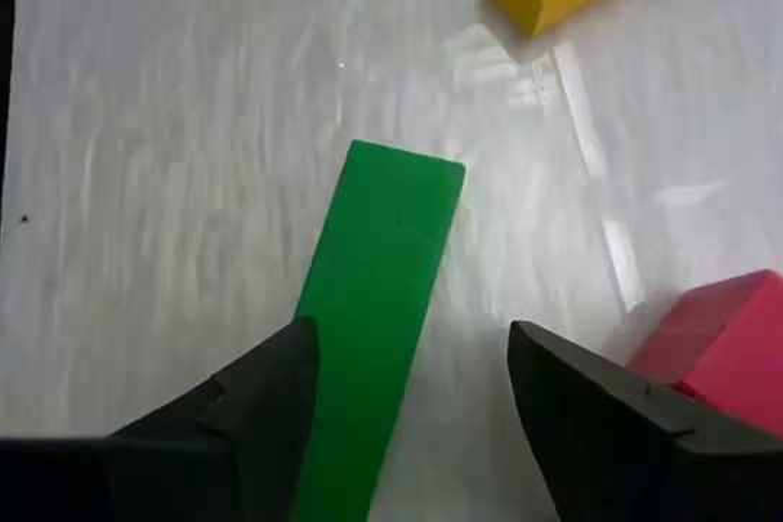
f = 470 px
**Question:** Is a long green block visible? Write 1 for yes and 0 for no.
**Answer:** 1

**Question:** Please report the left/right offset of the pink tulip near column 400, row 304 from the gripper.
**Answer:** This photo doesn't show any pink tulip.

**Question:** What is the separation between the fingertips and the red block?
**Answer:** Close to 6.1 cm.

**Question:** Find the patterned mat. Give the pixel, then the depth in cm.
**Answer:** No patterned mat in view, so I can't say.

